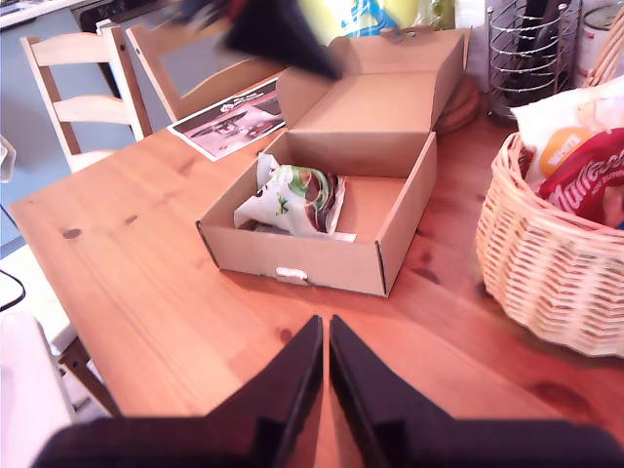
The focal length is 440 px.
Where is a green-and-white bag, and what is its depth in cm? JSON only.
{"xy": [297, 200], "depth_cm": 46.2}
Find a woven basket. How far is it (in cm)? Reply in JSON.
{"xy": [546, 263], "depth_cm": 27.1}
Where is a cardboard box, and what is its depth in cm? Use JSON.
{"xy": [322, 258], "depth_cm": 38.8}
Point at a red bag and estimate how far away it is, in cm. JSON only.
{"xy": [594, 176], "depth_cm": 29.5}
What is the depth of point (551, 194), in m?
0.295
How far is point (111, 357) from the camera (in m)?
0.416
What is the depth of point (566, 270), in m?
0.263
